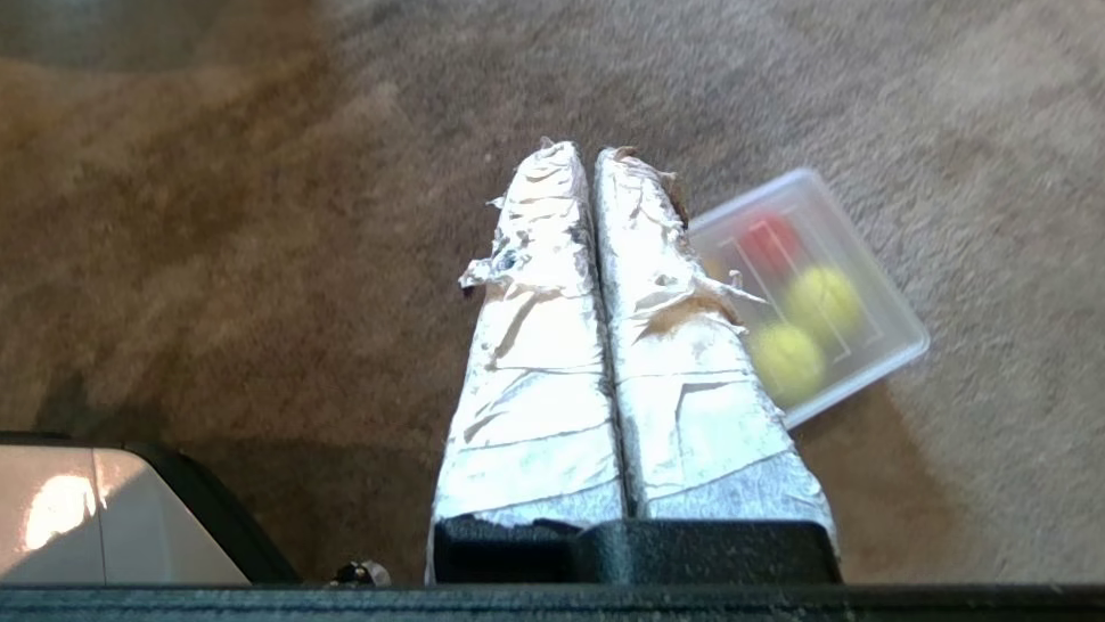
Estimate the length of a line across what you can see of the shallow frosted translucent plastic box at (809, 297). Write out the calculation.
Actual size ~ 18.4 cm
Edge pixels: (749, 191), (862, 388)
Apparent size = sqrt((862 - 749)**2 + (388 - 191)**2) = 227 px
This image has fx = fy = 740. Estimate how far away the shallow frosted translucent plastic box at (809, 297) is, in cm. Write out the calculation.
Distance from the camera = focal length * actual size / apparent size = 740 * 18.4 / 227 = 60.0 cm
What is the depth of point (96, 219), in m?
0.708
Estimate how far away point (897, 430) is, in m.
0.651
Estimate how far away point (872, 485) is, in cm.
63.4
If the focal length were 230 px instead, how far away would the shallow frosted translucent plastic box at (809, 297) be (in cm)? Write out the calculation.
Distance from the camera = focal length * actual size / apparent size = 230 * 18.4 / 227 = 18.6 cm
